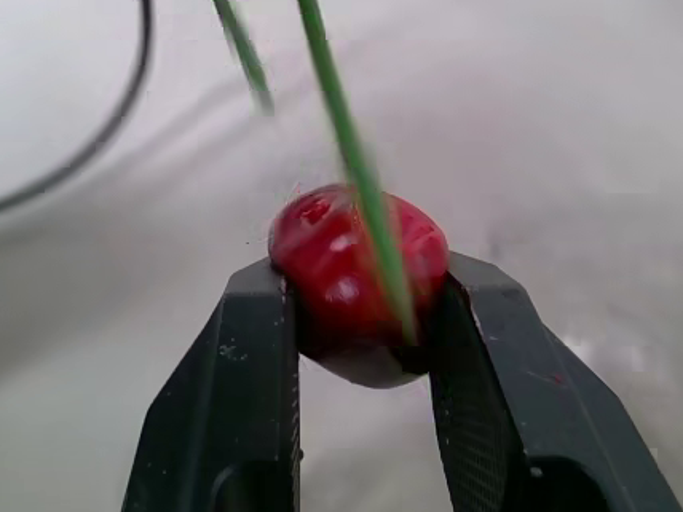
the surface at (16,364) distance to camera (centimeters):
24.3
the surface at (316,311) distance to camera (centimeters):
8.0
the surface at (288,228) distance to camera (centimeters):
8.4
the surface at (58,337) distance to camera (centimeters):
24.3
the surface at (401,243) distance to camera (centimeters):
8.1
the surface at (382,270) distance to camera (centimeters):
7.9
